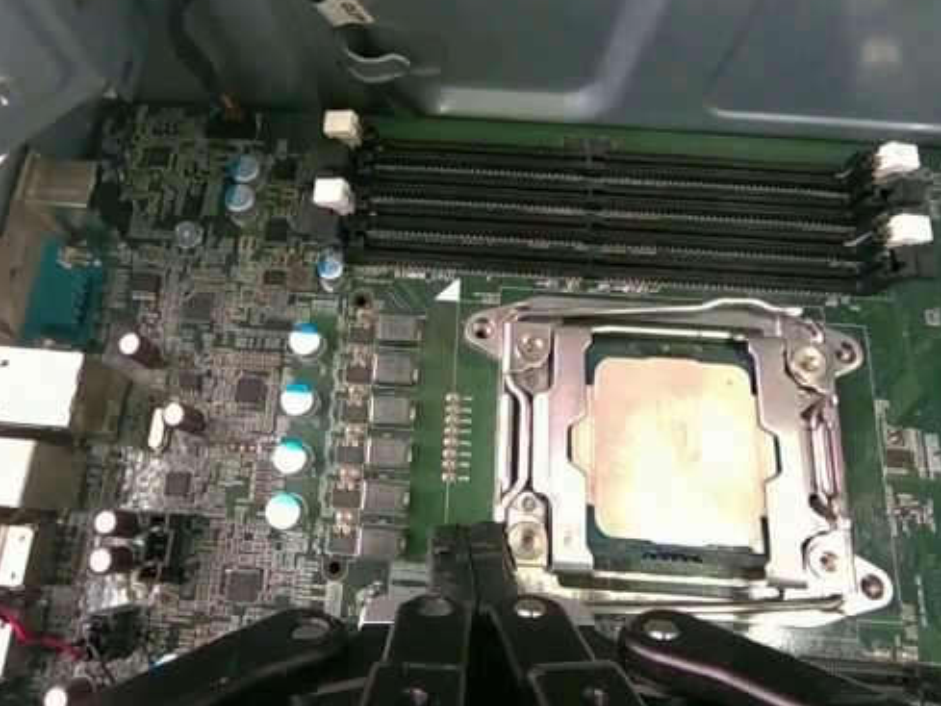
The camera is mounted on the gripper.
open gripper how much for the cpu located at 670,449?
A) 7 centimetres
B) 5 centimetres
B) 5 centimetres

camera to the metal-framed socket located at 676,339 distance pls
A) 19 centimetres
B) 64 centimetres
C) 29 centimetres
D) 43 centimetres
A) 19 centimetres

Give me the range from the camera to the cpu located at 670,449.
A) 6 centimetres
B) 4 centimetres
C) 18 centimetres
D) 11 centimetres
C) 18 centimetres

